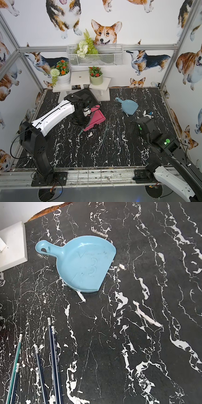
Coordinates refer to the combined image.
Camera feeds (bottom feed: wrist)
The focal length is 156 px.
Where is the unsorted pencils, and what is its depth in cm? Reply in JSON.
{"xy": [53, 371], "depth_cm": 32.6}
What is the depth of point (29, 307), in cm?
40.5
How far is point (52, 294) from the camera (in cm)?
39.8
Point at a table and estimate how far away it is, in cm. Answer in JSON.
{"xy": [177, 327], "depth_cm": 29.6}
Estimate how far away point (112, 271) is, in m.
0.373
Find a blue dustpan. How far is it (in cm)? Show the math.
Location: (80, 262)
Opposite edges: (61, 279), (82, 235)
Size in the image = √((82 − 61)² + (279 − 235)²) = 49 px
True size ≈ 12.3 cm
Distance = focal length × true size ÷ size in the image = 156 × 12.3 ÷ 49 = 39.2 cm
